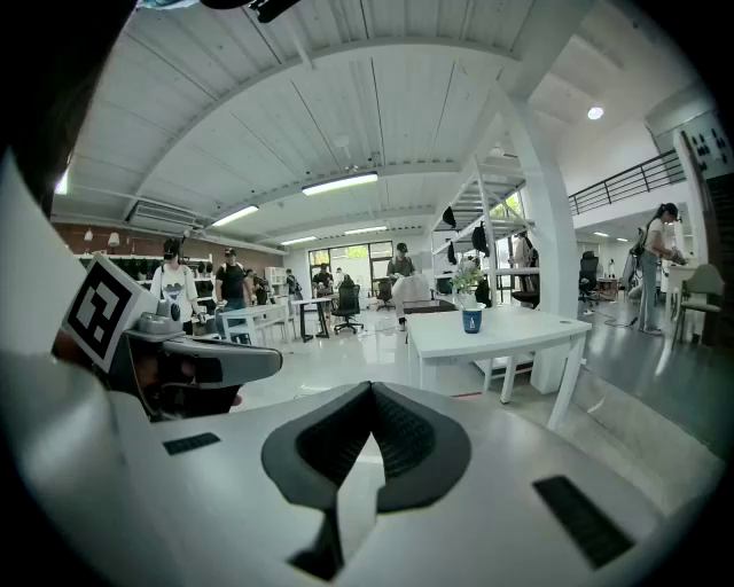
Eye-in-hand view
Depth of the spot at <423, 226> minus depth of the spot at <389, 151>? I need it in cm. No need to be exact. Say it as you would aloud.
Two hundred eighty-five centimetres.
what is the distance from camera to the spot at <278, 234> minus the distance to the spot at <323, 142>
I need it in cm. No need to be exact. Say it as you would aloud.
Three hundred thirty centimetres.
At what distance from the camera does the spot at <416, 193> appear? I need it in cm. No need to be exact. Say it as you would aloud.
Four hundred centimetres.
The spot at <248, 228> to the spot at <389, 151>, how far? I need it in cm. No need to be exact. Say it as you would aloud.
Four hundred ninety-nine centimetres.
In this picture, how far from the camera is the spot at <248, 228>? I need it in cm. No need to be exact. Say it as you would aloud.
Four hundred ninety-two centimetres.
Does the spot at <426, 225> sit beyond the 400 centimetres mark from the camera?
Yes.
